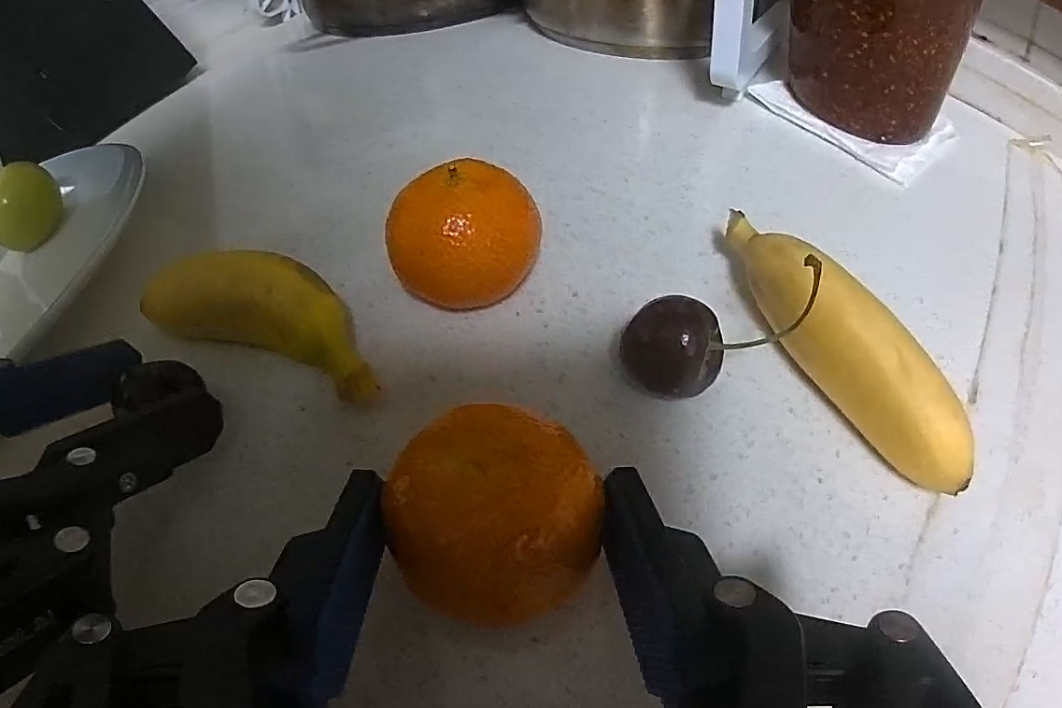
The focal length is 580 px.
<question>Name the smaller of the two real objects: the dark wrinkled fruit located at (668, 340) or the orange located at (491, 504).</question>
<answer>The dark wrinkled fruit.</answer>
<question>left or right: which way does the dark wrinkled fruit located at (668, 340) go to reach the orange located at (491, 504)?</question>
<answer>Left.</answer>
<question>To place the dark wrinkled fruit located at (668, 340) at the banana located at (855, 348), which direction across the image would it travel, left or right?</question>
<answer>Right.</answer>
